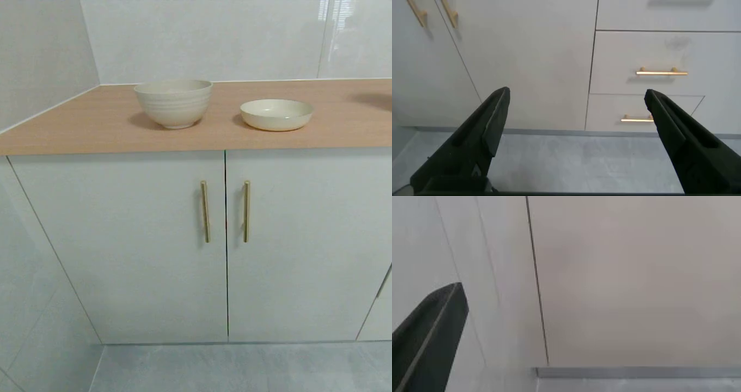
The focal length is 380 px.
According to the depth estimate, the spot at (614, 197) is 49.8 cm from the camera.
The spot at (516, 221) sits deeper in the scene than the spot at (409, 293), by 29.0 cm.
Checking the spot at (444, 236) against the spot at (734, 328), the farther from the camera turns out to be the spot at (734, 328).
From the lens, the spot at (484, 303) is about 39.7 cm away.
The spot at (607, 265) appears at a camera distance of 58.1 cm.
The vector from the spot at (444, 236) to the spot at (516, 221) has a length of 24.7 cm.
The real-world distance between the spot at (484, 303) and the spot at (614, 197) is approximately 22.3 cm.
